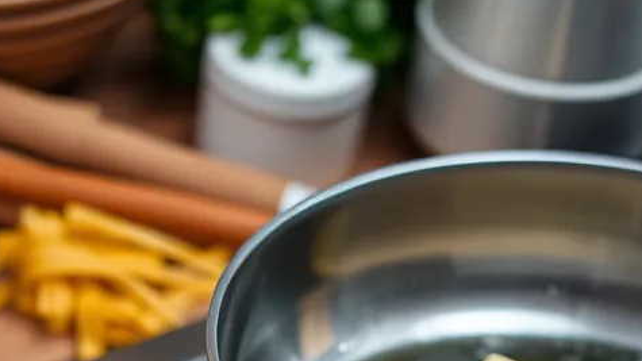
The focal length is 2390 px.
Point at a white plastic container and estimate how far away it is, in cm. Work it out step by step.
Pixel: (285, 106)
Opposite edges: (199, 93), (365, 116)
Span in pixels = √((365 - 199)² + (116 - 93)²) = 168 px
True span ≈ 6.1 cm
Depth = focal length · true span / span in pixels = 2390 · 6.1 / 168 = 86.8 cm
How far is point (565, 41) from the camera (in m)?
0.837
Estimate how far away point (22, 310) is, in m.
0.837
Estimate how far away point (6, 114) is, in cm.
86.1
